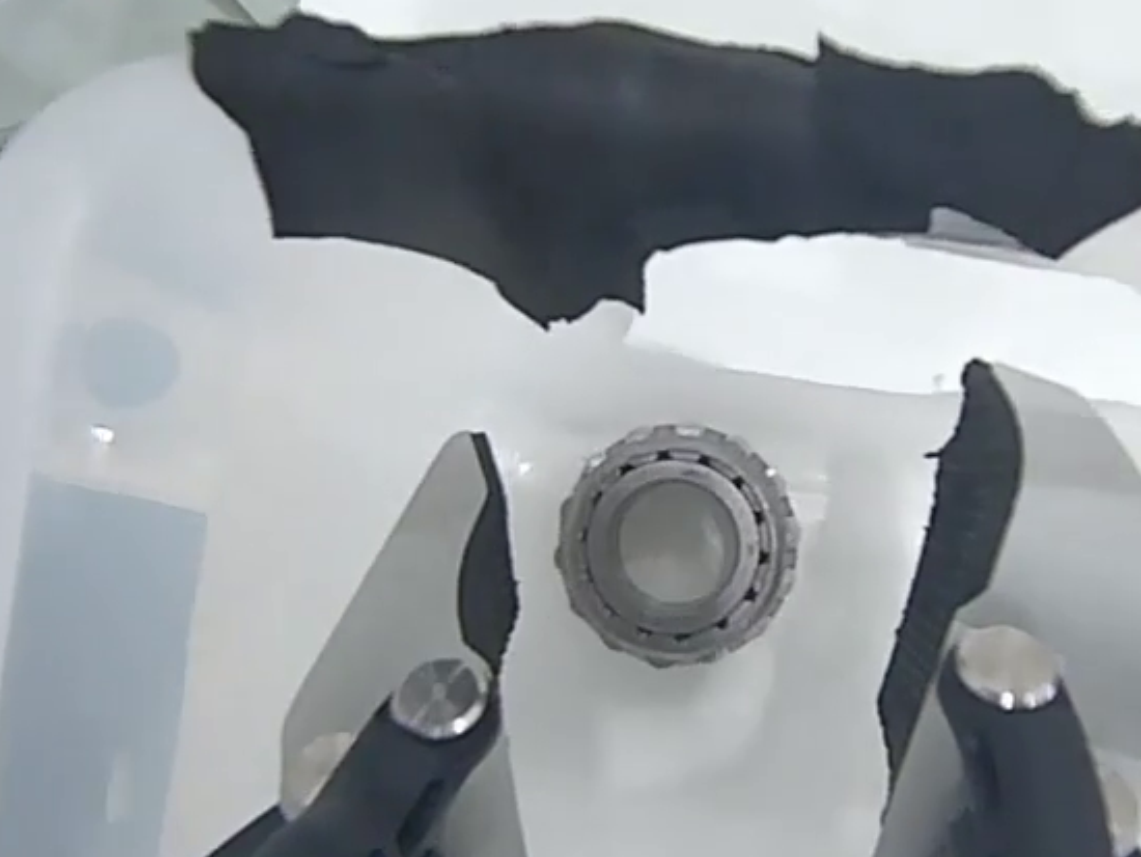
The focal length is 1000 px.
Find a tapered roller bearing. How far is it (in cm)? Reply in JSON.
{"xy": [677, 565], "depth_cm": 15.1}
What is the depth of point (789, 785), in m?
0.158
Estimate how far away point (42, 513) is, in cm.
7.4
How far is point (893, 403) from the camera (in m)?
0.161
